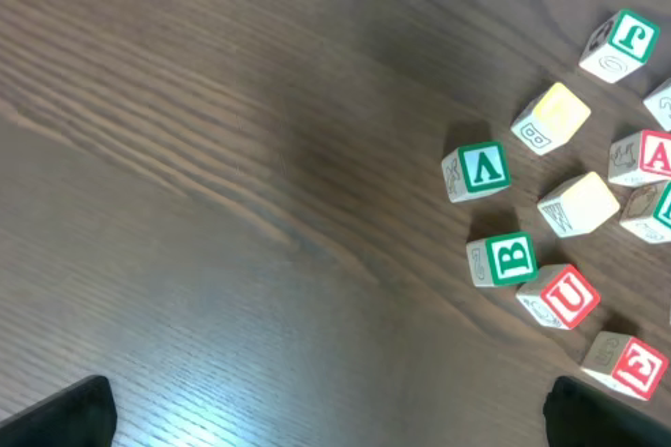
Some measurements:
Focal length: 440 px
Question: how wide is the red-faced cube seen at [558, 297], more than 6 centimeters? Write 1 for yes and 0 for no.
Answer: 0

Question: Report the point-to-point distance between the red-faced cube seen at [558, 297] and the yellow cube seen at [548, 121]. Use cm.
Answer: around 11.2 centimeters

